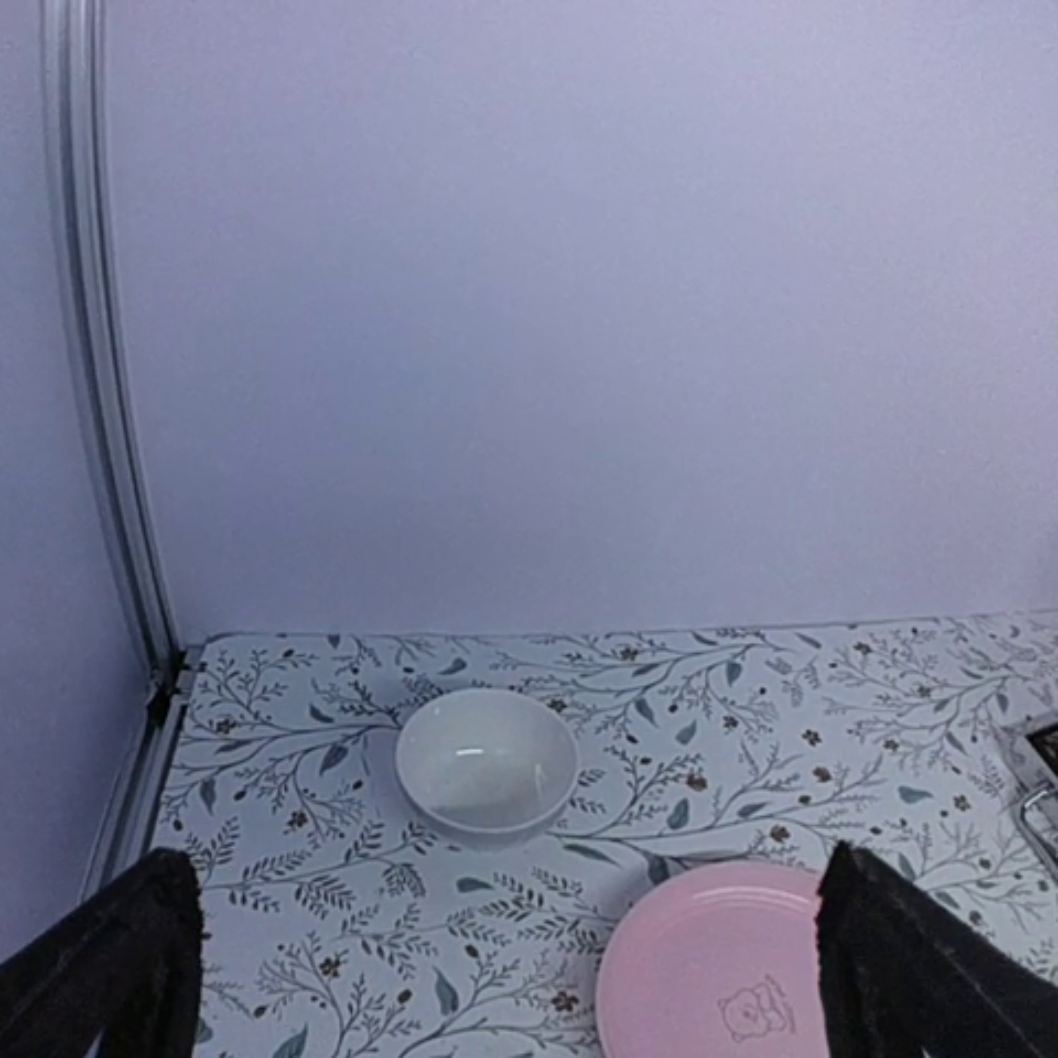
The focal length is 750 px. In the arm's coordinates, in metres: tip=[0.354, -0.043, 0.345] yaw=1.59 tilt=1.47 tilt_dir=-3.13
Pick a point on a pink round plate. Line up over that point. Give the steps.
Pink round plate: at (706, 975)
Going straight down, the gripper lands: below the image
Gap right in the image: about 0.146 m
Gap up in the image: about 0.132 m
Image right, in the arm's axes = (cos(yaw), sin(yaw)) = (cos(1.59), sin(1.59)) = (-0.019, 1.000)
Image up, in the arm's axes = (-sin(yaw), cos(yaw)) = (-1.000, -0.019)
Move = gap right * image right + gap up * image up = 0.146 * (-0.019, 1.000) + 0.132 * (-1.000, -0.019) = (-0.135, 0.143) m
Target = tip + move = (0.354, -0.043) + (-0.135, 0.143) = (0.219, 0.100) m
Length of the move = sqrt((-0.135)^2 + 0.143^2) = 0.197 m
Lined up before the move (within 0.02 m)? 0.197 >= 0.02, so no
